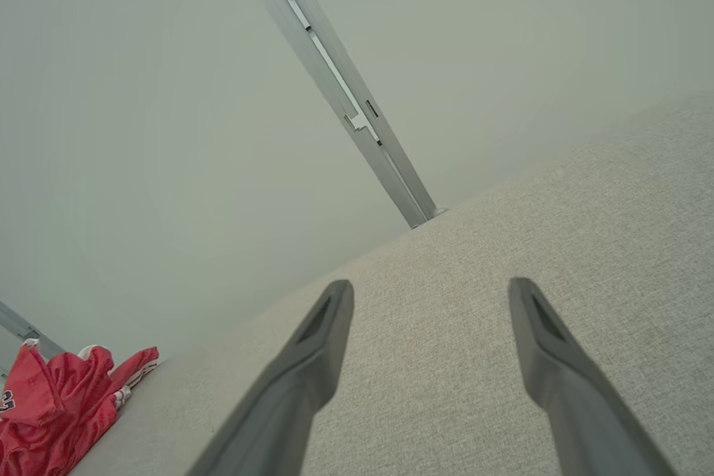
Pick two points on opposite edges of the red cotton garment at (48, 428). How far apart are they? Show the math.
Real size ≈ 12.8 cm
Opposite edges: (2, 394), (84, 455)
Size in pixels = √((84 - 2)² + (455 - 394)²) = 102 px
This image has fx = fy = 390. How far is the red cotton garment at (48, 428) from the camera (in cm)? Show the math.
Distance = focal length × real size / size in pixels = 390 × 12.8 / 102 = 48.9 cm
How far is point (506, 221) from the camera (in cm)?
39.8
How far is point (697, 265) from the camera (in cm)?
24.5
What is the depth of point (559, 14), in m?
0.665
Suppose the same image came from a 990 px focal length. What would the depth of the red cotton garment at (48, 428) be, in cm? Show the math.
Distance = focal length × real size / size in pixels = 990 × 12.8 / 102 = 124.2 cm
